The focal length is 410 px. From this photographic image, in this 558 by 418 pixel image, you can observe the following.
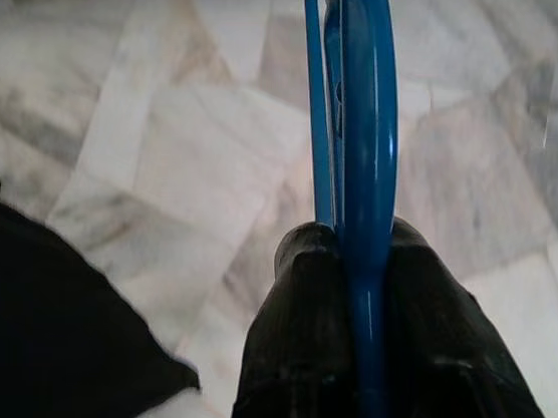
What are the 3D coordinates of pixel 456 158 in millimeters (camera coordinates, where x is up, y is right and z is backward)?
(101, 355, -790)

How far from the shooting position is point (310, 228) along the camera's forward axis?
3.30 inches

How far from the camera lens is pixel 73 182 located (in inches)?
30.87

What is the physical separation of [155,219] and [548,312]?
0.722 metres

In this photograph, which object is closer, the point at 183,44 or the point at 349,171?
the point at 349,171

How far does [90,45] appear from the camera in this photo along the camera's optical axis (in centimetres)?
86.5

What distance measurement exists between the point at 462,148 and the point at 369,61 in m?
0.820

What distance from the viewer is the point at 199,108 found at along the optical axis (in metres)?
0.823

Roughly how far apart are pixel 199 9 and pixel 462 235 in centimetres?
74.0

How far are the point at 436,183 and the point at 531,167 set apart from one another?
0.205 m

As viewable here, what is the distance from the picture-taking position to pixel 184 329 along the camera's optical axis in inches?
27.15

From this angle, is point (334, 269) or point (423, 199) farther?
point (423, 199)

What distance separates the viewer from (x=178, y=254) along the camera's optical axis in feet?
2.401

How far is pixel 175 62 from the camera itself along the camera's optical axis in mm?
854

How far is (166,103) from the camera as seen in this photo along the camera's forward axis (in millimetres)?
827

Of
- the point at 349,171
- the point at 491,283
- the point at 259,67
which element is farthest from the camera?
the point at 259,67

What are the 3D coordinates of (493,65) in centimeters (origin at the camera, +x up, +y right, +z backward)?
(31.5, 47.1, -85.4)
